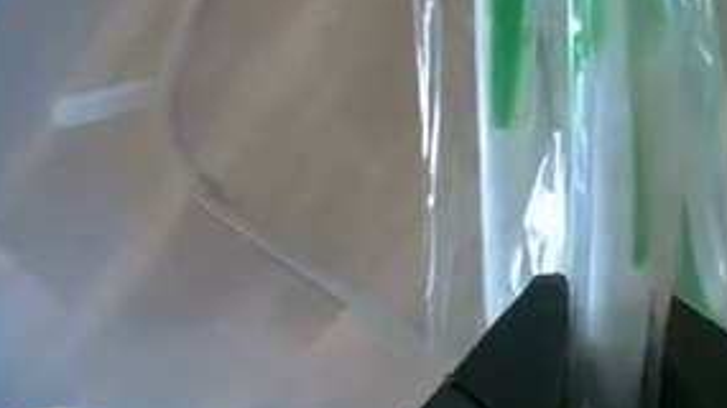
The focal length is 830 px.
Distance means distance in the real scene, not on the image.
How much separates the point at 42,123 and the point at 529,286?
123 millimetres

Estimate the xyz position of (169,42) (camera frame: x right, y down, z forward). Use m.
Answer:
(-0.036, -0.031, 0.167)

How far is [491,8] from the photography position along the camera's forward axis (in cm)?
13.2

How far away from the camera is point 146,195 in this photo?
0.181 metres

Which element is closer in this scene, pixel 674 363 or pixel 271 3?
pixel 674 363

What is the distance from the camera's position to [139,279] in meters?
0.189

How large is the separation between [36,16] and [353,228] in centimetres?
7.7

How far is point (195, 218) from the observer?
0.582 feet

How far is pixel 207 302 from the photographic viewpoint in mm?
183

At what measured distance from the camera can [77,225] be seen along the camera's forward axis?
0.191 m

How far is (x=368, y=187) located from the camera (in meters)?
0.158

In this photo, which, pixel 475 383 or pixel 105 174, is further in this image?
pixel 105 174

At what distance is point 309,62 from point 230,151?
0.026 m

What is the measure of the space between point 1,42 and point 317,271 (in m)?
0.081

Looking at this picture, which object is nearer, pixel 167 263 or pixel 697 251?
pixel 697 251

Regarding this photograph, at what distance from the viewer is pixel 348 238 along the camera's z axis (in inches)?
6.42

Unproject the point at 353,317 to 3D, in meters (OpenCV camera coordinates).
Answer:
(-0.001, 0.022, 0.168)
